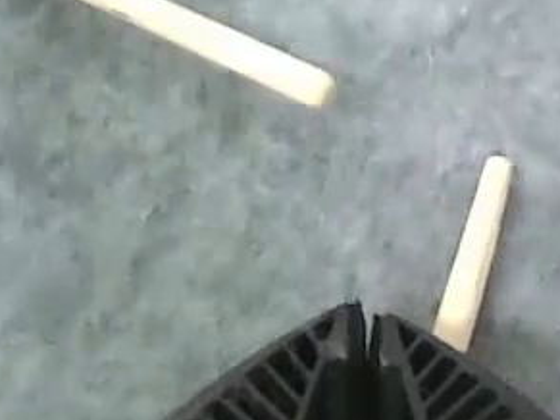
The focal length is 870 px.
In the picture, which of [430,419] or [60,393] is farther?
[60,393]

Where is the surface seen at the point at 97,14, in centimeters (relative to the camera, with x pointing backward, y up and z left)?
(-17.7, 3.8, 3.5)

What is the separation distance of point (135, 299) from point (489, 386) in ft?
0.238

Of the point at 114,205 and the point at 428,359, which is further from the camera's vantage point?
the point at 114,205

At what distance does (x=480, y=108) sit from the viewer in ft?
0.470

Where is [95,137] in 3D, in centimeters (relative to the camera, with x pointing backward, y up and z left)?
(-17.0, 1.4, 3.4)

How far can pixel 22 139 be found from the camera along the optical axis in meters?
0.176

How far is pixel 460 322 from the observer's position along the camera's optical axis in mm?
133

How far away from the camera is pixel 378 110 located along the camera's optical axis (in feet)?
0.491

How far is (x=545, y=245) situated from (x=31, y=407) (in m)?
0.093

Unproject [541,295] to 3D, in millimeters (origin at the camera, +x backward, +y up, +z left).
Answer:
(-133, -14, -41)

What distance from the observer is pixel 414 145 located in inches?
5.74

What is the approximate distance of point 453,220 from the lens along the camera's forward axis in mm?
141

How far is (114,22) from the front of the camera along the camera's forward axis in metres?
0.175

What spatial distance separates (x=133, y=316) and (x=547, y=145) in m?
0.077

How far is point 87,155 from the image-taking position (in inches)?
6.69

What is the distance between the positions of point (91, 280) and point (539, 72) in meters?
0.087

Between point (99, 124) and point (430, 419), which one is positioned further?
point (99, 124)

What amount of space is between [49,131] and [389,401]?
91 mm

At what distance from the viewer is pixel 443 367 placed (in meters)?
0.115

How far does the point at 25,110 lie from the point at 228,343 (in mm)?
64
